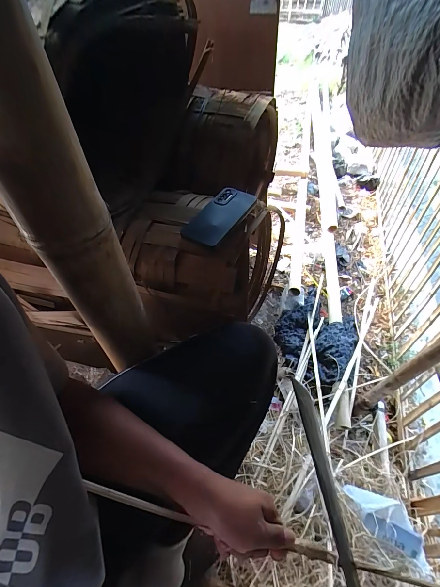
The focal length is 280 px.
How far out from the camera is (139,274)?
0.515m

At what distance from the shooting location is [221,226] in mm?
503

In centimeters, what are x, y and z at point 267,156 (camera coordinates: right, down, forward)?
(17.5, -50.3, 103.6)

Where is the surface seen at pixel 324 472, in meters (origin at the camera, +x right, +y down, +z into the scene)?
(0.146, 0.249, 0.394)

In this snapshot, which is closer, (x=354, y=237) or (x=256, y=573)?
(x=256, y=573)

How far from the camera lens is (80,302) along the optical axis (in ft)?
1.119

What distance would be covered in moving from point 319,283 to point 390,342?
1.628 ft

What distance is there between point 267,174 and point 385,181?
172.7cm

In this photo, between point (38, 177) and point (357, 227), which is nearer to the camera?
point (38, 177)

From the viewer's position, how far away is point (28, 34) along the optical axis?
0.174 meters

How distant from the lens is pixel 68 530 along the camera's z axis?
0.297m

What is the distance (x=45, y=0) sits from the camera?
30.0 centimetres

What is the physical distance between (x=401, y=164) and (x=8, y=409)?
2.584 metres

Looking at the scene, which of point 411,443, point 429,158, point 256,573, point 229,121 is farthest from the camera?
point 429,158

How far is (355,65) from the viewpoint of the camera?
1094mm

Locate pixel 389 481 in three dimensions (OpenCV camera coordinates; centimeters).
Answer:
(58.1, 64.2, 96.4)

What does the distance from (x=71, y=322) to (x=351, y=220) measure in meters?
2.206

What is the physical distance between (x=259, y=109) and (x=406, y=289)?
1306 mm

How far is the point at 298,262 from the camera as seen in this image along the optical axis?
1.839 metres

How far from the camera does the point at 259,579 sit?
76.3 cm

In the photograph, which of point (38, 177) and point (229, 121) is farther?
point (229, 121)

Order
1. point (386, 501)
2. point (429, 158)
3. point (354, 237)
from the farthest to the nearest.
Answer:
point (354, 237), point (429, 158), point (386, 501)

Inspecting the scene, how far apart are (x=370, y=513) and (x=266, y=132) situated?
122.5 centimetres
